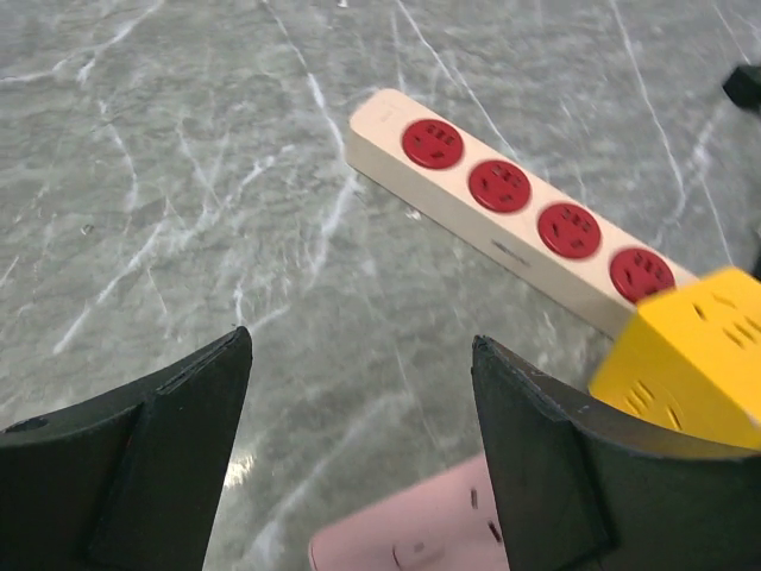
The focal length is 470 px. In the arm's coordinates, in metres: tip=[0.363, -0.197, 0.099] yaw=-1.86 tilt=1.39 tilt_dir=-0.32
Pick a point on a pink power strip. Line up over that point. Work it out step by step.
Pink power strip: at (440, 526)
Going straight down, the gripper lands at: (338, 409)
Offset right in the picture ≈ 0.039 m
Offset up in the picture ≈ -0.051 m
Picture right, in the arm's axes = (cos(yaw), sin(yaw)) = (cos(-1.86), sin(-1.86)) = (-0.285, -0.958)
Picture up, in the arm's axes = (-sin(yaw), cos(yaw)) = (0.958, -0.285)
Move = offset right × picture right + offset up × picture up = 0.039 × (-0.285, -0.958) + (-0.051) × (0.958, -0.285) = (-0.060, -0.023) m
Goal = tip + move = (0.363, -0.197) + (-0.060, -0.023) = (0.303, -0.220) m
Length of the move = √((-0.060)² + (-0.023)²) = 0.064 m
Lined up before moving (within 0.02 m)? 0.064 ≥ 0.02, so no
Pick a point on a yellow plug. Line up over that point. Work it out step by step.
Yellow plug: at (680, 369)
Going straight down, the gripper lands at: (338, 409)
Offset right in the picture ≈ 0.118 m
Offset up in the picture ≈ 0.001 m
Picture right, in the arm's axes = (cos(yaw), sin(yaw)) = (cos(-1.86), sin(-1.86)) = (-0.285, -0.958)
Picture up, in the arm's axes = (-sin(yaw), cos(yaw)) = (0.958, -0.285)
Move = offset right × picture right + offset up × picture up = 0.118 × (-0.285, -0.958) + 0.001 × (0.958, -0.285) = (-0.033, -0.113) m
Goal = tip + move = (0.363, -0.197) + (-0.033, -0.113) = (0.330, -0.310) m
Length of the move = √((-0.033)² + (-0.113)²) = 0.118 m
Lined up before moving (within 0.02 m)? 0.118 ≥ 0.02, so no
